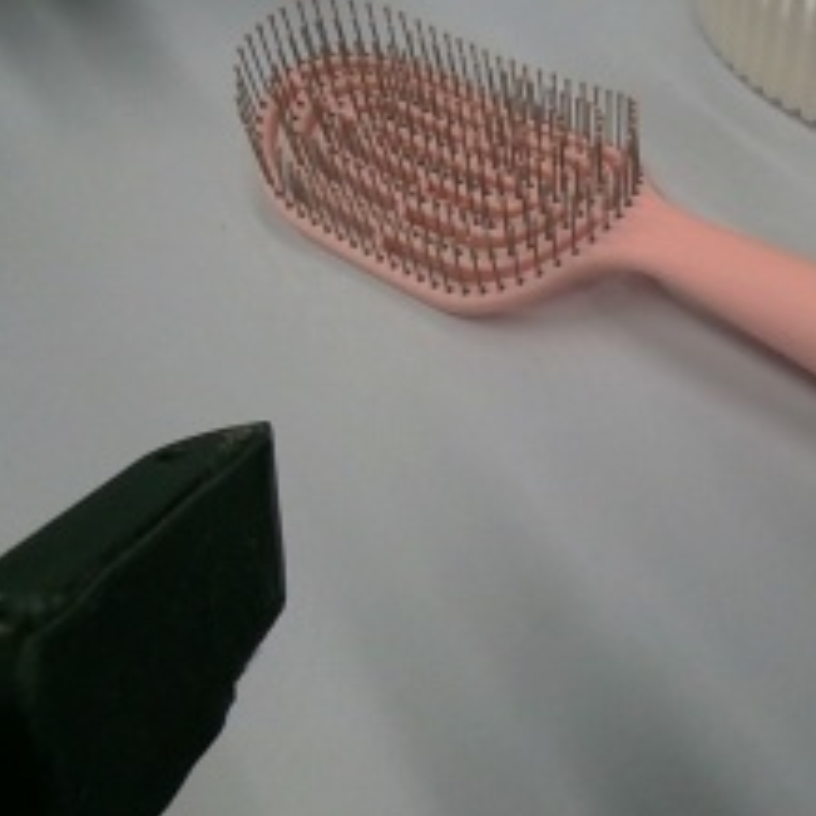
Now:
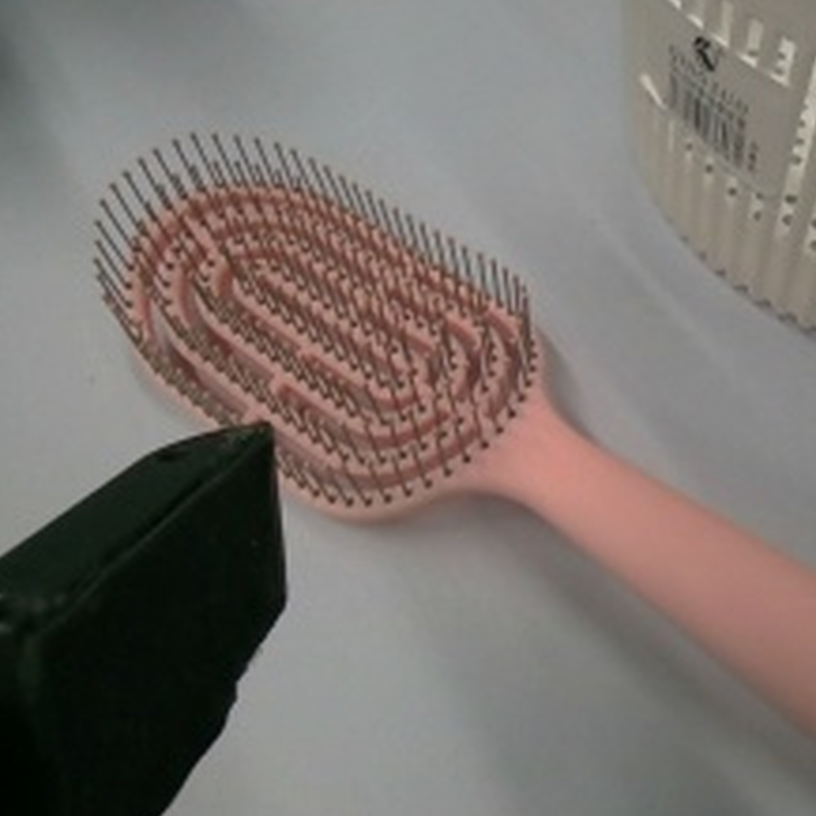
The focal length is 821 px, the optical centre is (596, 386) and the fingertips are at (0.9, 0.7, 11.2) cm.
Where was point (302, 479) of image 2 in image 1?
[432, 279]
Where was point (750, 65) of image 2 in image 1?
out of view
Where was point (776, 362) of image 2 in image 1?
out of view
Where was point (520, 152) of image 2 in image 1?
[595, 31]
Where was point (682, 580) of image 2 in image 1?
[802, 316]
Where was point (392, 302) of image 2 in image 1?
[499, 139]
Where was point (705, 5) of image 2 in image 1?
out of view
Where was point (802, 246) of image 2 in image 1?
out of view
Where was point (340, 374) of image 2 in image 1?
[459, 194]
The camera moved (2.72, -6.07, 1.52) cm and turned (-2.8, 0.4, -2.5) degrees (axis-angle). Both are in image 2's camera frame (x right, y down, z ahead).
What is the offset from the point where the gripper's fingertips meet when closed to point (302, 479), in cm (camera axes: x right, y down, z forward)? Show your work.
Match in image 1: (432, 279)
Lens distortion: small
Corrected for the turn = (432, 279) rotated by (2.8, -0.4, 2.5) degrees = (430, 230)
Shift in y = 230 - 479 = -249 px
Pixels from centre = 230 - 386 = -156 px
Depth = (focal length * move down - pixels from centre * move ahead) / shift = (821 * (-6.07) - (-156) * 1.52) / (-249) = (-4983.47 - (-237.12)) / (-249) = -4746.35 / (-249) = 19.1 cm
Right of the camera = (x - centre x) * depth / focal length = (302 - 596) * 19.1 / 821 = -6.8 cm
Down from the camera = (y - centre y) * depth / focal length = (479 - 386) * 19.1 / 821 = 2.2 cm
From the fingertips = (right, down, depth) - fingertips = (-6.8, 2.2, 19.1) - (0.9, 0.7, 11.2) = (-7.7, 1.5, 7.9) cm
Between the fingers? no
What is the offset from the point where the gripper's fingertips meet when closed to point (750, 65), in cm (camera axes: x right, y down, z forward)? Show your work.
Match in image 1: out of view, so can't triangulate
Depth by eye: about 16.3 cm
Right of the camera = (x - centre x) * depth / focal length = (750 - 596) * 16.3 / 821 = 3.1 cm
Down from the camera = (y - centre y) * depth / focal length = (65 - 386) * 16.3 / 821 = -6.4 cm
From the fingertips = (right, down, depth) - fingertips = (3.1, -6.4, 16.3) - (0.9, 0.7, 11.2) = (2.2, -7.1, 5.1) cm
Between the fingers? no
